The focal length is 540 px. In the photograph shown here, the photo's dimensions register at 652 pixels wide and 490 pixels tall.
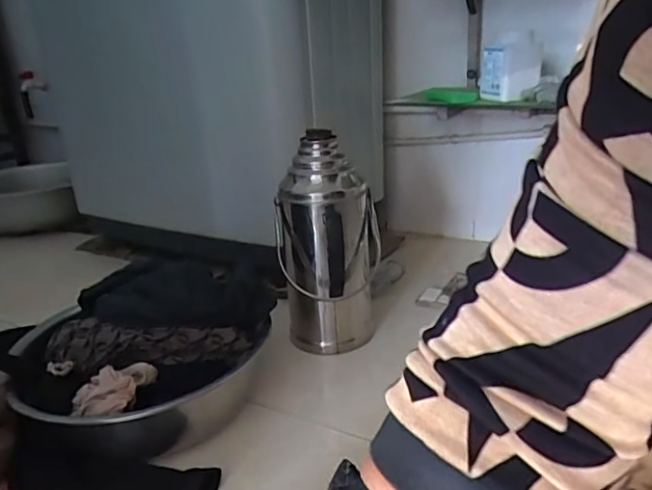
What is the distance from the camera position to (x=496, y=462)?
0.732 feet

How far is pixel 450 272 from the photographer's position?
124.6 centimetres

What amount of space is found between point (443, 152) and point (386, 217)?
22.9cm

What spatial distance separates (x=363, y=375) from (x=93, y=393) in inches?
17.32

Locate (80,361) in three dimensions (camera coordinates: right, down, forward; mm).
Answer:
(-344, 163, 759)

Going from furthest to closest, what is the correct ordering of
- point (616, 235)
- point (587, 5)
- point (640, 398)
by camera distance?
point (587, 5) > point (640, 398) > point (616, 235)

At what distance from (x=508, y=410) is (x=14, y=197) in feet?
5.31

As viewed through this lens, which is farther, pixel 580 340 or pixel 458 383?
pixel 458 383

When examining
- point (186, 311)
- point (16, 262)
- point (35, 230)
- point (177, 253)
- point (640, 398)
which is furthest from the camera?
point (35, 230)

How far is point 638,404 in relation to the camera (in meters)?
0.22

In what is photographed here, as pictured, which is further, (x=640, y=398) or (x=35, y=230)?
(x=35, y=230)

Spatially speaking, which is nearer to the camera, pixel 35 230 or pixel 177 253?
pixel 177 253

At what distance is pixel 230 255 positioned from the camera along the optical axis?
3.961 ft

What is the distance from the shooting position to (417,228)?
148.6 cm

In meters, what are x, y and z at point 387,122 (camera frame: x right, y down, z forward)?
(0.158, -0.317, 1.395)

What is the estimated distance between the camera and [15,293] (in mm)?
1469

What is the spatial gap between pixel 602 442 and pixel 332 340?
29.64 inches

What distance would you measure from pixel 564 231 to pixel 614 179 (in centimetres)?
2.6

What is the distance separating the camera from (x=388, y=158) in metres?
1.45

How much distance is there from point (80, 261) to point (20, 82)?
604mm

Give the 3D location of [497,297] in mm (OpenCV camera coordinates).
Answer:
(72, 22, 228)

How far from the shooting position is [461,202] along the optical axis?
143.7 centimetres

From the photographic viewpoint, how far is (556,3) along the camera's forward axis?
1.00 m
